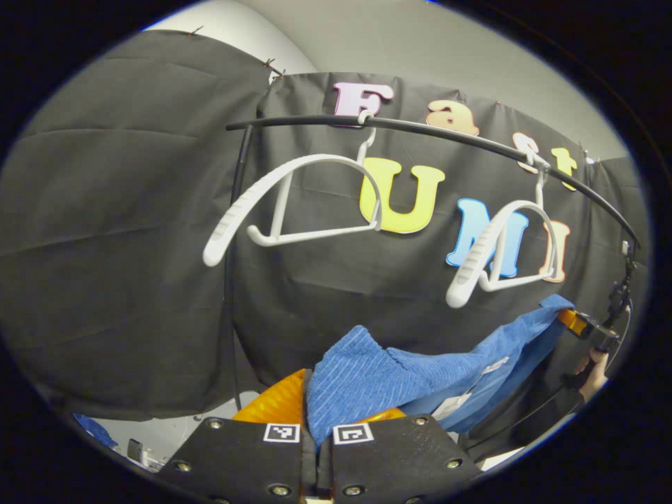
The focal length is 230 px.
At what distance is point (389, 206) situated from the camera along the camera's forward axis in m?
0.876

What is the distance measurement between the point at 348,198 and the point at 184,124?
751mm

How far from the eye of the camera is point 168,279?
0.638 meters

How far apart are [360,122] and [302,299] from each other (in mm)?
740

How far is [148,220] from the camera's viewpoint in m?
0.547

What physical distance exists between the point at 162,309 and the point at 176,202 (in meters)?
0.456

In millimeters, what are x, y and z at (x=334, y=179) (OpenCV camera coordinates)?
(-3, -329, 850)

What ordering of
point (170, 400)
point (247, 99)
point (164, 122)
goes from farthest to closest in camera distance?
point (247, 99) → point (170, 400) → point (164, 122)

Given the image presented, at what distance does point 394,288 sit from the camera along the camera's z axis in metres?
0.783

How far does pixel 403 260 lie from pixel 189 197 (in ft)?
2.757

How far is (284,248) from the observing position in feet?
2.757

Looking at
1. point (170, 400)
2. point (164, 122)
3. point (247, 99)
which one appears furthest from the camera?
point (247, 99)

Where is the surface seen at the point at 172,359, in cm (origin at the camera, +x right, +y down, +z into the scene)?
(-66.6, 50.9, 63.6)

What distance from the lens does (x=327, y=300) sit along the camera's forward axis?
82.1cm

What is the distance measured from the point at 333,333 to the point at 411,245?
0.487 meters

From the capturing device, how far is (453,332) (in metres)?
0.736

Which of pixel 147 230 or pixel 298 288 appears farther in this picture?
pixel 298 288

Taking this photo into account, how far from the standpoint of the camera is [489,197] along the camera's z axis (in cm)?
76.3

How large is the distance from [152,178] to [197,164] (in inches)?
7.86

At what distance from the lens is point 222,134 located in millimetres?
750

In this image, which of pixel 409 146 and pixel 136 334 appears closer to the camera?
pixel 136 334

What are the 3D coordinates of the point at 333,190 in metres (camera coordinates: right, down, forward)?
(-0.007, -0.276, 0.855)
